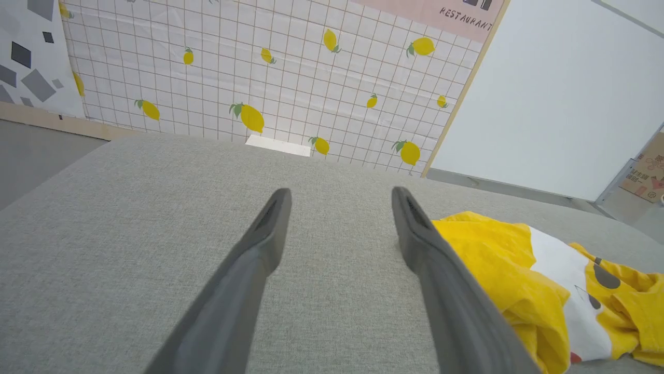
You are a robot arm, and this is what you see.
Which has the lower depth value, point <70, 80> or point <456, 234>? -> point <456, 234>
Does point <176, 126> fall at a range of less than 400 millimeters from the camera? Return a boolean. -> false
What's the depth to point <234, 294>? -> 67 millimeters
Find the depth of point <324, 111>. -> 881 millimeters
Guess how far point <482, 152> is from the lens. -> 1199 millimeters
Please tell me the depth of point <56, 335> as seen from the camera. -> 148 millimeters
What distance is there between point <482, 152> and point <176, 126>? -> 1303 millimeters
